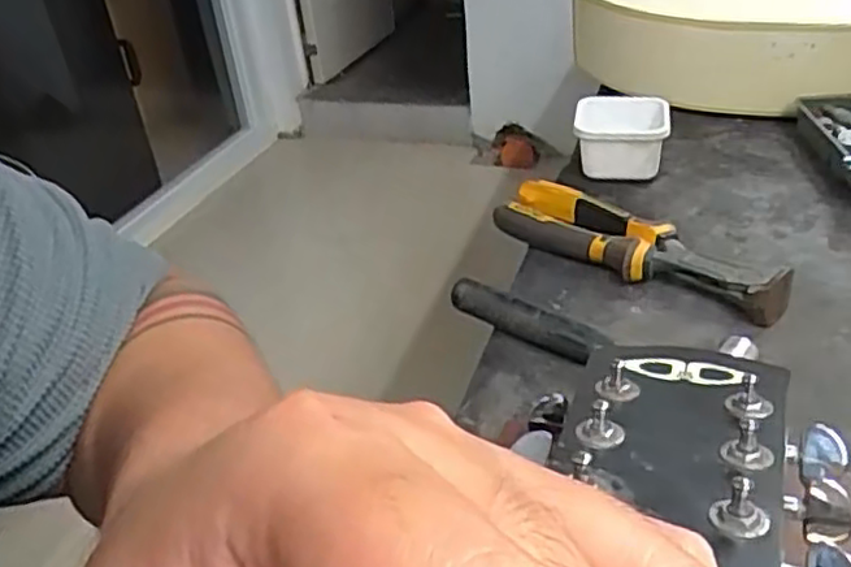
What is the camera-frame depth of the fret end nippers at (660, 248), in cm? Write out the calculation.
Edges: (502, 204), (786, 308)
Physical size across the view ≈ 20.1 cm
Size in the image = √((786 − 502)² + (308 − 204)²) = 302 px
Focal length ≈ 800 px
Distance = focal length × physical size ÷ size in the image = 800 × 20.1 ÷ 302 = 53.2 cm
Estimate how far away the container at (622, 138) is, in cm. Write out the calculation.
Edges: (573, 131), (671, 131)
Physical size across the view ≈ 7.9 cm
Size in the image = 671 − 573 = 98 px
Distance = focal length × physical size ÷ size in the image = 800 × 7.9 ÷ 98 = 64.5 cm
